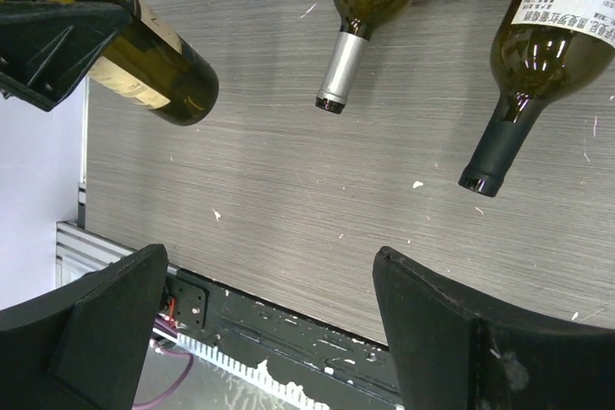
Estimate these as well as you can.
Is the hand placed to the right of the labelled wine bottle at 561,36?
No
In the picture, would the labelled wine bottle at 561,36 be moved right or left to get to the dark bottle at 151,68?
Left
